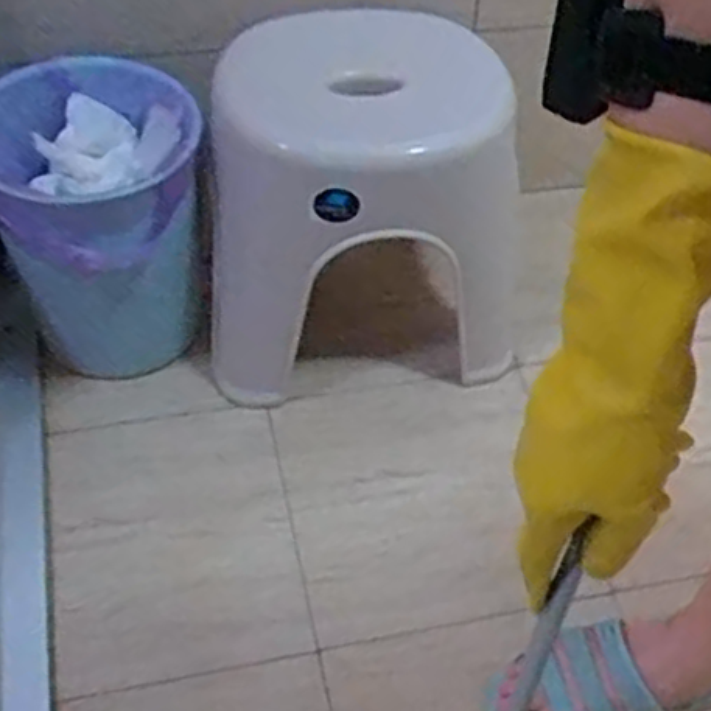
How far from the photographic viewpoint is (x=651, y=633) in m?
0.844

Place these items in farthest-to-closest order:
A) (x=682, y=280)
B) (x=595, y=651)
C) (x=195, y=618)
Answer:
(x=195, y=618), (x=595, y=651), (x=682, y=280)

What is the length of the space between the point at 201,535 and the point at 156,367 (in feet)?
0.802

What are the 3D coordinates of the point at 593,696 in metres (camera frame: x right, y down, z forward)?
(0.209, 0.300, 0.831)

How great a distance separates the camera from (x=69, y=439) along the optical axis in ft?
3.572

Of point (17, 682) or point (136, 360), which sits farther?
point (136, 360)

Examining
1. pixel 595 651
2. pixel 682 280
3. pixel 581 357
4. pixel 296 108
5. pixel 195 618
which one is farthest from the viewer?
pixel 296 108

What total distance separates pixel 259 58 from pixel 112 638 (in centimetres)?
60.5

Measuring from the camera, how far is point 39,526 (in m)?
1.008

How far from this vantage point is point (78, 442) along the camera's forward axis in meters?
1.088

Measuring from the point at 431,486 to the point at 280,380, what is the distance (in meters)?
0.219

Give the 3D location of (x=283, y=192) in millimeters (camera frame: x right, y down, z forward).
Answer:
(-79, -181, 1084)

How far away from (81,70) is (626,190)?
88.7cm

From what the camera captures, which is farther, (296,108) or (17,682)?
(296,108)

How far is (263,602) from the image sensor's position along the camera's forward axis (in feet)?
3.098

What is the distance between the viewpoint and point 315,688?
88.6 cm

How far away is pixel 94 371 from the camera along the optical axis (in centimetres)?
112.7

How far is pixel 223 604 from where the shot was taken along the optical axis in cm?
95.0

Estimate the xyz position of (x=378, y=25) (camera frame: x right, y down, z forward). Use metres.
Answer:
(0.024, -0.335, 0.996)

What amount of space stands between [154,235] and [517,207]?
399mm

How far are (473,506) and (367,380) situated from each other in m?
0.227

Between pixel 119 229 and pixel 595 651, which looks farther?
pixel 119 229

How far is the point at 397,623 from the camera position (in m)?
0.929
